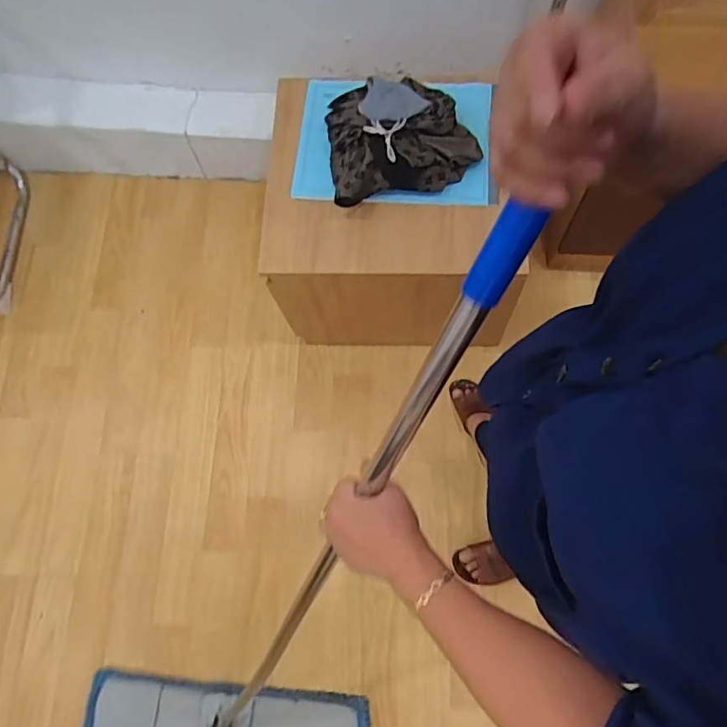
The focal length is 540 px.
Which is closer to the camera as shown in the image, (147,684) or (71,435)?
(147,684)

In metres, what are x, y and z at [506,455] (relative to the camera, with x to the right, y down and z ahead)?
(0.129, 0.083, 0.472)

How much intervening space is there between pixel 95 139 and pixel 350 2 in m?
0.781

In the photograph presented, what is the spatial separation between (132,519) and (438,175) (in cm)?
104.7

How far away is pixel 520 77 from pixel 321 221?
869mm

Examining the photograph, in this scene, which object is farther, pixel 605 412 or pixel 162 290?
pixel 162 290

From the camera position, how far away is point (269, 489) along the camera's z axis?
4.472ft

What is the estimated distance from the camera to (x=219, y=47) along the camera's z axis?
4.168 ft

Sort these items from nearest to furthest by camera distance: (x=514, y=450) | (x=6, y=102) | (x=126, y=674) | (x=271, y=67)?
(x=514, y=450)
(x=126, y=674)
(x=271, y=67)
(x=6, y=102)

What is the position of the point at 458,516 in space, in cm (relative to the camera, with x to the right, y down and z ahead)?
(22.6, 36.2, 124.5)

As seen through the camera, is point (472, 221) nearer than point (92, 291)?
Yes

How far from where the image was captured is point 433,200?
3.582ft

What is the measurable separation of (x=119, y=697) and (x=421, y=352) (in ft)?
3.377

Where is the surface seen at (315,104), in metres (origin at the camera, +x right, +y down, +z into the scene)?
(-0.103, -0.567, 1.209)

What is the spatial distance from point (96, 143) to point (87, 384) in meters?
0.633

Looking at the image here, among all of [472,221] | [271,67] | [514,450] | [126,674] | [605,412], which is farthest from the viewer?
[271,67]

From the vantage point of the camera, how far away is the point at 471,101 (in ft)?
3.859

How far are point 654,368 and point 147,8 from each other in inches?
50.19

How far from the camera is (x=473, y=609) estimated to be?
39.7 centimetres

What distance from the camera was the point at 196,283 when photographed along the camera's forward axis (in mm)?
1552

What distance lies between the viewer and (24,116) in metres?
1.553

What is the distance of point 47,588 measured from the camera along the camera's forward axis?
126.0 centimetres

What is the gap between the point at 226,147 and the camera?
4.836ft
